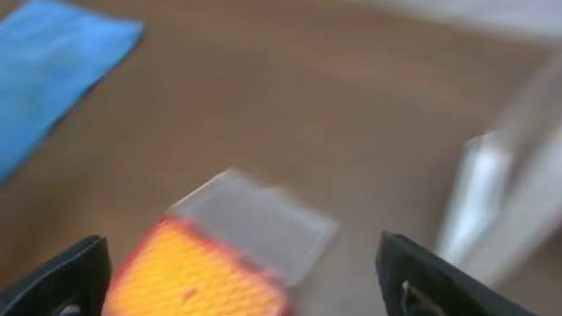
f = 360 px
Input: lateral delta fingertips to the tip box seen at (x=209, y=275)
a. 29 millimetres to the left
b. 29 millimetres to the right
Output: a. 29 millimetres to the left
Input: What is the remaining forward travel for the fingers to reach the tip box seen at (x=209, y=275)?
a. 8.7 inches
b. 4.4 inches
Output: b. 4.4 inches
